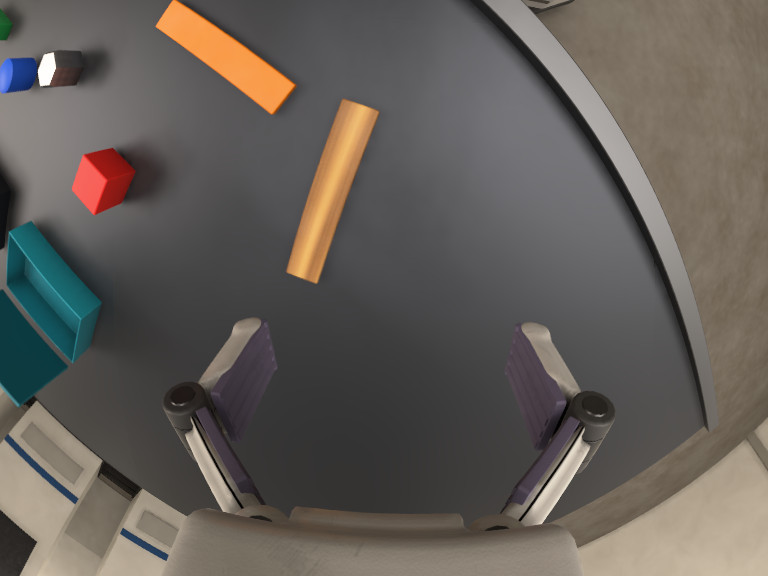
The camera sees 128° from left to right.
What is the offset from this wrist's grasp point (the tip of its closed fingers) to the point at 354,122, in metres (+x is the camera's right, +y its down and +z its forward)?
(-0.028, -0.166, 0.140)

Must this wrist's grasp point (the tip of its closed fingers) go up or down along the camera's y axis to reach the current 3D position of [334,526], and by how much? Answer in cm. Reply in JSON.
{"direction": "down", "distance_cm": 1.9}

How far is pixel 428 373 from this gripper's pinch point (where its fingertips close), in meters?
0.285

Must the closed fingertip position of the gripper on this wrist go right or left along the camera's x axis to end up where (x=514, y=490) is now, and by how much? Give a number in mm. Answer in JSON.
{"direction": "right", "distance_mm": 28}

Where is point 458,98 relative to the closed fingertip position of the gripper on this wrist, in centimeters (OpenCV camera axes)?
(6.3, -18.9, 13.2)

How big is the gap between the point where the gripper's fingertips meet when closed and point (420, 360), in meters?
0.271

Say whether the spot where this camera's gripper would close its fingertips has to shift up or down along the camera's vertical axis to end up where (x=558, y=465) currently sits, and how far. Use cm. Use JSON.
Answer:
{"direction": "down", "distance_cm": 2.0}

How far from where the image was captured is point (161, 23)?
0.730 ft

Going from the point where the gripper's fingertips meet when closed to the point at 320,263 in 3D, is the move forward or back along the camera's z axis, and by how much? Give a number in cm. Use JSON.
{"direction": "forward", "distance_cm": 20.2}

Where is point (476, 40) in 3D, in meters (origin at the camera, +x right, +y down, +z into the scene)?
(0.081, -0.216, 0.240)

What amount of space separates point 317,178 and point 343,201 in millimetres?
32

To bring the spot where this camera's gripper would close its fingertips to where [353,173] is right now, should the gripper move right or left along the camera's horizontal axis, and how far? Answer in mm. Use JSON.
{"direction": "left", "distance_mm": 30}

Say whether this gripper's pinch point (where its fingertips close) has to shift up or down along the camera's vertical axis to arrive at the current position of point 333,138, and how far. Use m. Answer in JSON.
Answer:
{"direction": "up", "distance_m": 0.154}

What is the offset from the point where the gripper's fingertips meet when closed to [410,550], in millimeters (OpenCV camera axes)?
(2, 18, -92)

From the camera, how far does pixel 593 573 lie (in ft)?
7.211

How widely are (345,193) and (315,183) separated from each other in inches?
1.15

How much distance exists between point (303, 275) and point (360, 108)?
6.76 inches

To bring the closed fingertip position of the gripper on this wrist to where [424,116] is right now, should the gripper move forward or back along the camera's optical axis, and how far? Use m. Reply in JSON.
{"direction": "forward", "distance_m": 0.141}

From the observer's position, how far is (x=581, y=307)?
0.353 m

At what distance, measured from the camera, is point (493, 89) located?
259 mm
